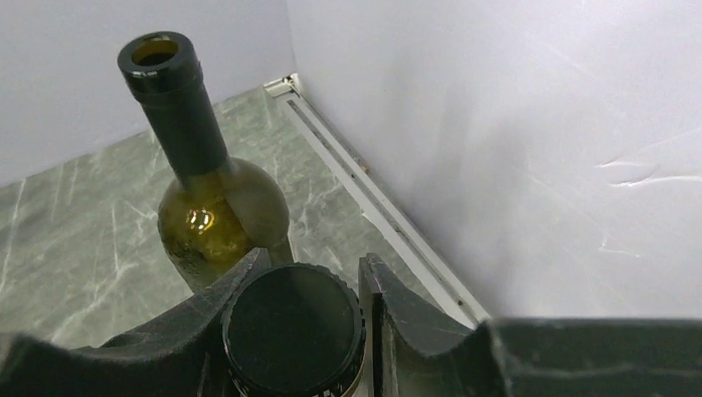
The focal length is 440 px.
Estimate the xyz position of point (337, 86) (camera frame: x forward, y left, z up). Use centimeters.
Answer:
(54.5, 1.8, 13.8)

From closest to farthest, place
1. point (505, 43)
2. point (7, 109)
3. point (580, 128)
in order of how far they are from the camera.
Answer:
point (580, 128)
point (505, 43)
point (7, 109)

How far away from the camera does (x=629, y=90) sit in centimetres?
23.5

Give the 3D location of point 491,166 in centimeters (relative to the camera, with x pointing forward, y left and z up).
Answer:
(35.6, -11.2, 2.6)

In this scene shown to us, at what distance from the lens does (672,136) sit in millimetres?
226

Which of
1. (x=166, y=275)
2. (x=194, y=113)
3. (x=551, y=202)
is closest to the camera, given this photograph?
(x=194, y=113)

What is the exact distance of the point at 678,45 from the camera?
0.679 ft

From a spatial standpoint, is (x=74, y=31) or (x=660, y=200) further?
(x=74, y=31)

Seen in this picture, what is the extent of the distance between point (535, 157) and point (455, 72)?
0.091 meters

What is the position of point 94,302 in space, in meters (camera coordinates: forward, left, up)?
(0.415, 0.254, -0.102)

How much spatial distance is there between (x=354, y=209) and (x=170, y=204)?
273 millimetres

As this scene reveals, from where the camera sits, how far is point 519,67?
29.1cm

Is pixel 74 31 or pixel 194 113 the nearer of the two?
pixel 194 113

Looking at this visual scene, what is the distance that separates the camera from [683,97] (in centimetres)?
21.4

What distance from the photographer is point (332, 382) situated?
88 millimetres

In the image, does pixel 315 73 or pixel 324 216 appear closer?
pixel 324 216

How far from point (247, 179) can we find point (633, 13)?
20.7 cm

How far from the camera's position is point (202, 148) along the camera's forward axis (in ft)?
0.640

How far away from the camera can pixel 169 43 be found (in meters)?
0.171

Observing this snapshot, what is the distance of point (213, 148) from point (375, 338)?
13.3 centimetres

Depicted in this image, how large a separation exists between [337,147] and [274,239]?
0.337m

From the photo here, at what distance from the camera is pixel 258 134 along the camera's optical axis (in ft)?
1.835

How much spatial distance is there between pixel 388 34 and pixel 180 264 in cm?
28.0
